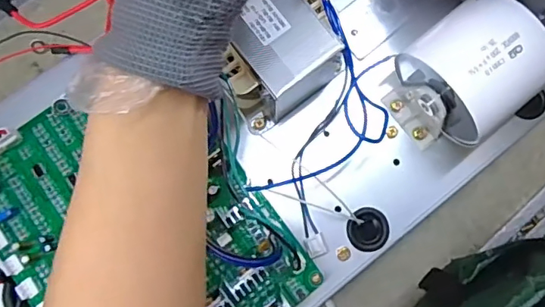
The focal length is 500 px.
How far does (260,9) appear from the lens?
295mm

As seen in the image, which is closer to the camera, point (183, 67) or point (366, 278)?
point (183, 67)

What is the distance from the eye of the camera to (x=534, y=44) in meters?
0.29

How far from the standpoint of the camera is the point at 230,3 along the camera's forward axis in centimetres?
18.7

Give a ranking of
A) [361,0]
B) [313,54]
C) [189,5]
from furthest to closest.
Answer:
[361,0], [313,54], [189,5]

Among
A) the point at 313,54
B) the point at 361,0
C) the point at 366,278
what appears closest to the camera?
the point at 313,54

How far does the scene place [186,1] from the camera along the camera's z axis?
179mm

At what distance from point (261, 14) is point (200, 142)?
0.11 m

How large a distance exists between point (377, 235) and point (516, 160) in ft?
1.14

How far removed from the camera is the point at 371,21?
1.227 feet

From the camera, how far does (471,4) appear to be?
30.6 centimetres

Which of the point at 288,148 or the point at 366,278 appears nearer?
the point at 288,148

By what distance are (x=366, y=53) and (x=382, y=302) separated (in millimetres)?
335

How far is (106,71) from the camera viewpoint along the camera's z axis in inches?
7.46

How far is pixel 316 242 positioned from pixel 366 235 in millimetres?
38

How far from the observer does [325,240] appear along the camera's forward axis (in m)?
0.37

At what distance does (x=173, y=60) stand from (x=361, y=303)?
18.90 inches

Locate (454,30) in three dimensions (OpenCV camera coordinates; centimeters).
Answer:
(11.4, -7.7, 30.0)

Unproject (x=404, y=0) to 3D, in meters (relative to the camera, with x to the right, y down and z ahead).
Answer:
(0.106, -0.122, 0.380)

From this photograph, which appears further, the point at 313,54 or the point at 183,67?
the point at 313,54

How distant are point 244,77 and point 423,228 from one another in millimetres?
379

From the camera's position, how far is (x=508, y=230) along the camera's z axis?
608 millimetres

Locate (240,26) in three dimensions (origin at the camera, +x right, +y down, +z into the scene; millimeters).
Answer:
(-19, -77, 293)
